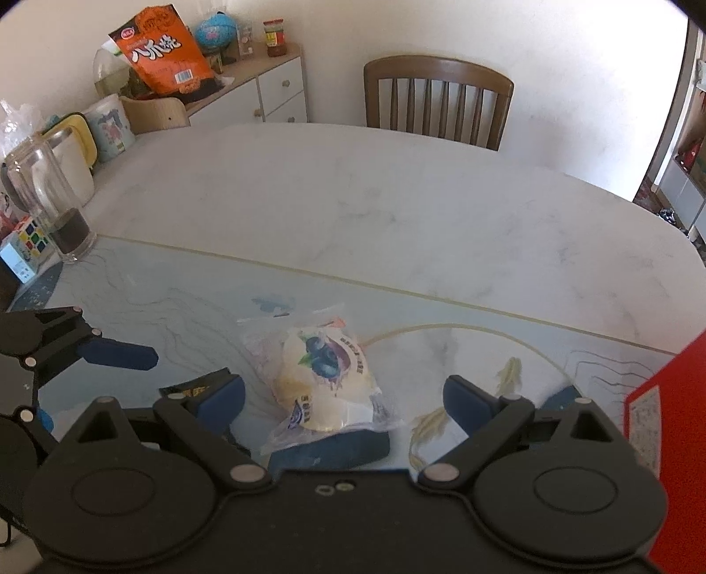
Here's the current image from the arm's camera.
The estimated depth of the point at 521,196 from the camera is 35.4 cm.
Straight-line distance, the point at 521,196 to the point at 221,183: 38.8 cm.
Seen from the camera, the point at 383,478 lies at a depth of 5.6 cm.
